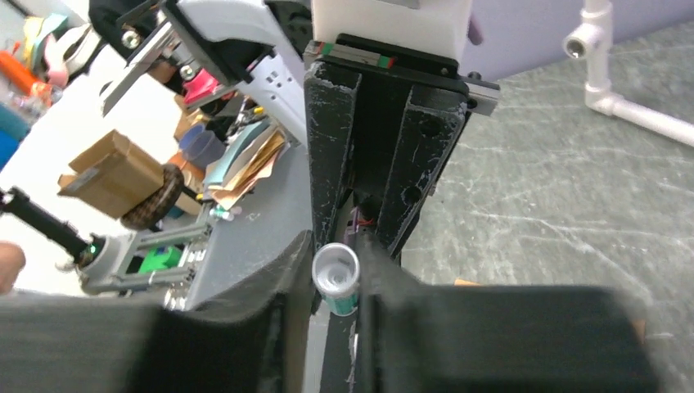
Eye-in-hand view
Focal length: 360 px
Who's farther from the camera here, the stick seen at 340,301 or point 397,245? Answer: point 397,245
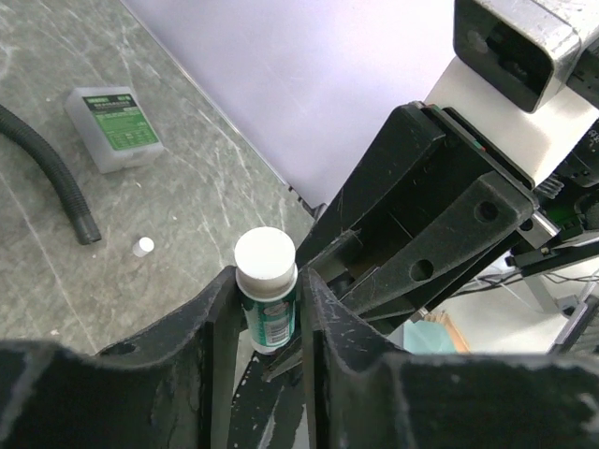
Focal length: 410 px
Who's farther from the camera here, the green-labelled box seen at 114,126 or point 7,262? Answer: green-labelled box seen at 114,126
